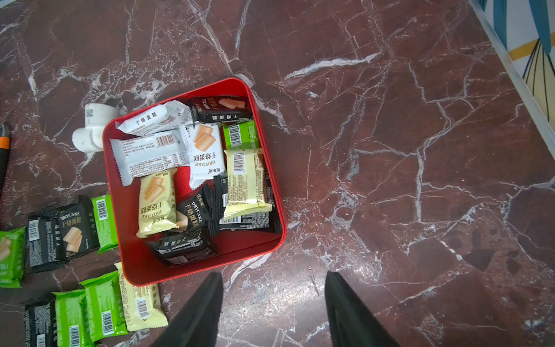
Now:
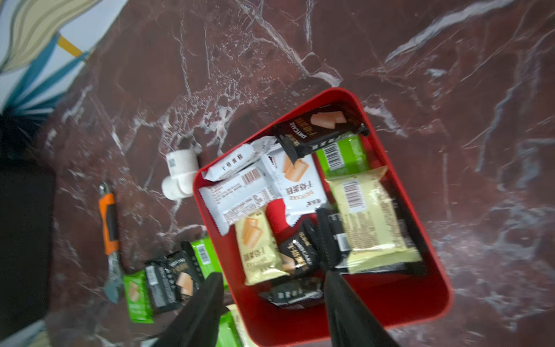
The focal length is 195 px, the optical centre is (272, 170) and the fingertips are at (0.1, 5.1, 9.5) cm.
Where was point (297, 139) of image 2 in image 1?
[201, 108]
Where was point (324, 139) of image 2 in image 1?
[223, 113]
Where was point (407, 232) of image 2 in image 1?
[271, 196]
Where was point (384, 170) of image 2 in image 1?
[262, 147]
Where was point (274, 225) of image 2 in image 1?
[178, 187]
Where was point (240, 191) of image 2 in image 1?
[152, 150]
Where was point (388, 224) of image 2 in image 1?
[257, 185]
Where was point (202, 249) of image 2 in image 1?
[101, 204]
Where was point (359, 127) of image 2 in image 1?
[252, 115]
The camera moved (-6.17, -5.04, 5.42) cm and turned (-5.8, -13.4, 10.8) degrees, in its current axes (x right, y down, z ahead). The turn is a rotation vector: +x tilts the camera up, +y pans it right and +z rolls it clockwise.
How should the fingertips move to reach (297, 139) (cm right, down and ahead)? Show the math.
Same point in image 1: (201, 108)
Lens distortion: small
Corrected for the turn = (201, 108) rotated by (5.8, 13.4, -10.8) degrees = (236, 100)
Shift in x = 236 - 297 = -61 px
Pixels from centre = 236 - 272 = -36 px
Depth = (focal length * move right - pixels from centre * move ahead) / shift = (195 * (-6.17) - (-36) * 5.42) / (-61) = (-1203.15 - (-195.12)) / (-61) = -1008.03 / (-61) = 16.5 cm
Right of the camera = (x - centre x) * depth / focal length = (297 - 272) * 16.5 / 195 = 2.1 cm
Down from the camera = (y - centre y) * depth / focal length = (139 - 170) * 16.5 / 195 = -2.6 cm
From the fingertips = (right, down, depth) - fingertips = (2.1, -2.6, 16.5) - (0.1, 5.1, 9.5) = (2.0, -7.7, 7.0) cm
Is that point where the fingertips would close? no
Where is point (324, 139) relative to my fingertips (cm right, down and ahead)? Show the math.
Same point in image 1: (223, 113)
Lens distortion: small
Corrected for the turn = (223, 113) rotated by (5.8, 13.4, -10.8) degrees = (257, 99)
Shift in x = 257 - 324 = -67 px
Pixels from centre = 257 - 272 = -15 px
Depth = (focal length * move right - pixels from centre * move ahead) / shift = (195 * (-6.17) - (-15) * 5.42) / (-67) = (-1203.15 - (-81.3)) / (-67) = -1121.85 / (-67) = 16.7 cm
Right of the camera ~ 4.4 cm
Down from the camera ~ -2.5 cm
From the fingertips = (right, down, depth) - fingertips = (4.4, -2.5, 16.7) - (0.1, 5.1, 9.5) = (4.3, -7.6, 7.2) cm
Is that point where the fingertips would close? no
